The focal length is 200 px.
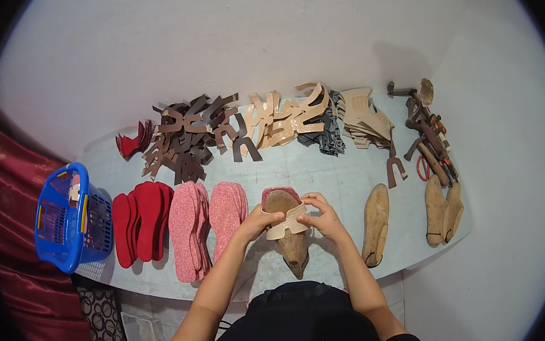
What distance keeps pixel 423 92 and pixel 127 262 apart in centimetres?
115.0

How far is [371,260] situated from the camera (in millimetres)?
429

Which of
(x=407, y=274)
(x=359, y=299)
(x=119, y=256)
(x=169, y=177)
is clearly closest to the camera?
(x=359, y=299)

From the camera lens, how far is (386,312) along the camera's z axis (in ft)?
0.781

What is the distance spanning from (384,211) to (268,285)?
0.384 meters

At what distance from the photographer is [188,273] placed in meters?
0.418

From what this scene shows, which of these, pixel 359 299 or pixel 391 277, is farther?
pixel 391 277

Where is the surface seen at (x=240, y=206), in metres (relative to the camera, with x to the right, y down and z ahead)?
(-0.090, 0.102, 0.545)

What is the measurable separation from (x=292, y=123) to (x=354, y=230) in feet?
1.298

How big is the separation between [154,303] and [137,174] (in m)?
1.135

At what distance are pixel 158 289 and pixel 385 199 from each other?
2.547 ft

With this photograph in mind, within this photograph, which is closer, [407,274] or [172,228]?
[172,228]

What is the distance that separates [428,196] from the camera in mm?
509

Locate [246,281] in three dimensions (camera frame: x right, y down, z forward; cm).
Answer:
(-7.3, 31.0, 47.7)

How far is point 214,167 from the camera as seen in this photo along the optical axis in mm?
635

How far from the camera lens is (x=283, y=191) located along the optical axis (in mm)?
377

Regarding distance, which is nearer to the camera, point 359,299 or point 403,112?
point 359,299

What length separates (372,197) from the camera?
52.9 cm

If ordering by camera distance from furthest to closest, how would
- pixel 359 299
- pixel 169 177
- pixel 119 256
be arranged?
pixel 169 177 → pixel 119 256 → pixel 359 299

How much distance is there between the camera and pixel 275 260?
50.0 centimetres

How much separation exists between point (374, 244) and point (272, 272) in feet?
0.952

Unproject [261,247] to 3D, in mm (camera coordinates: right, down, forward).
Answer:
(-31, 218, 518)

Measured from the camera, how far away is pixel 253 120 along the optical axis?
0.698 m
